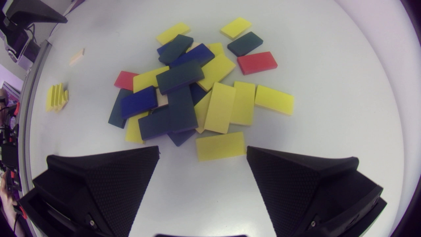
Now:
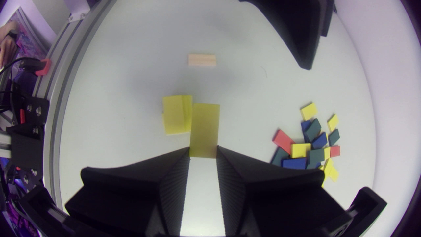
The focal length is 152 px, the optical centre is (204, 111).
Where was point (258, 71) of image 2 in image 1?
[112, 36]
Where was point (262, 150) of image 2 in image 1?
[106, 99]
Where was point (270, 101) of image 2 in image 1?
[117, 52]
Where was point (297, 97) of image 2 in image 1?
[154, 31]
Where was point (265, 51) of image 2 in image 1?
[125, 17]
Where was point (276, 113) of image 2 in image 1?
[121, 59]
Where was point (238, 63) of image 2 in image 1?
[98, 41]
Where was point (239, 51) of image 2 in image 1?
[101, 33]
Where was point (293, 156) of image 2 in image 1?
[134, 90]
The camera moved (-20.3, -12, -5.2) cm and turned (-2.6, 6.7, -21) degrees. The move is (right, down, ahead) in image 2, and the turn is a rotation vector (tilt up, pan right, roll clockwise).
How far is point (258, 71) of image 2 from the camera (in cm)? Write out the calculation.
Match in image 1: (112, 36)
Lens distortion: too large to triangulate
Depth by eye ≈ 22.2 cm
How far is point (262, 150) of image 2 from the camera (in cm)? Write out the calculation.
Match in image 1: (106, 99)
Lens distortion: too large to triangulate
Depth by eye ≈ 19.1 cm
